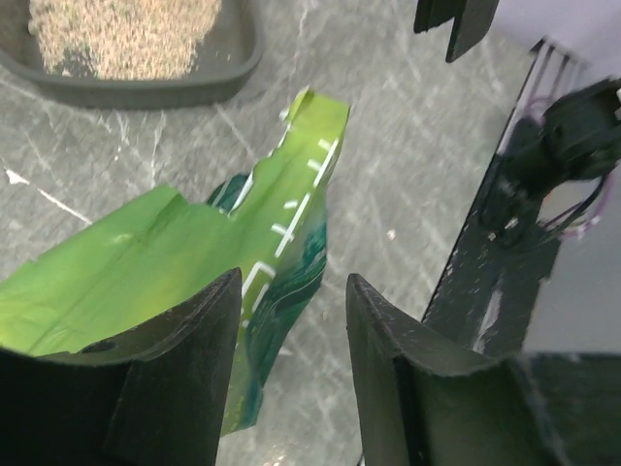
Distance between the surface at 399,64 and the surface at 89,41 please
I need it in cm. 38.9 centimeters or so.
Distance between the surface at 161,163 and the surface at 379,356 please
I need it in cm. 37.7 centimeters or so.
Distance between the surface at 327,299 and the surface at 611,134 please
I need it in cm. 32.1 centimeters or so.
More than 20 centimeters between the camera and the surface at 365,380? no
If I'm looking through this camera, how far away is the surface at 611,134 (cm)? About 36.5 centimeters from the camera.
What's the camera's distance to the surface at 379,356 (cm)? That's 7.7 centimeters.
